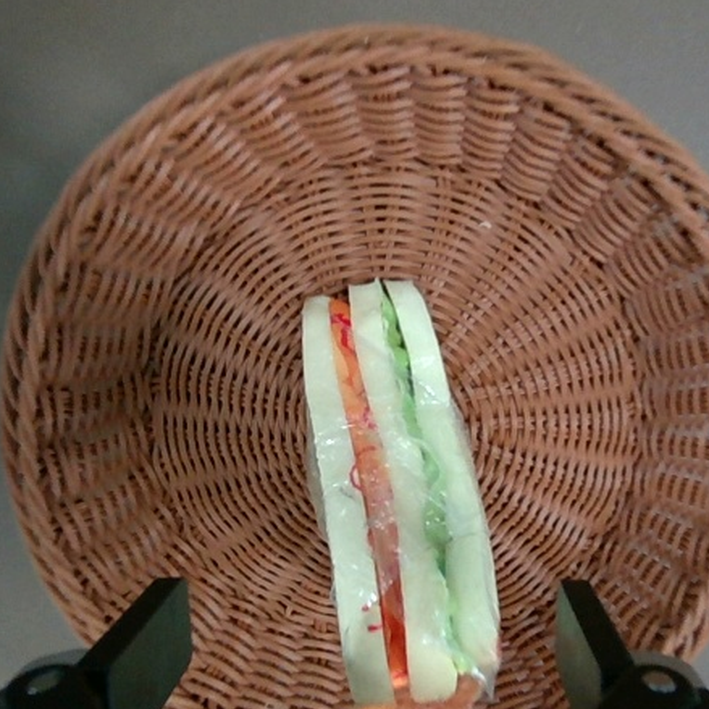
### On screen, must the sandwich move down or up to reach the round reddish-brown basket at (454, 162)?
up

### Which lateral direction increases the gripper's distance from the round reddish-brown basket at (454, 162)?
left

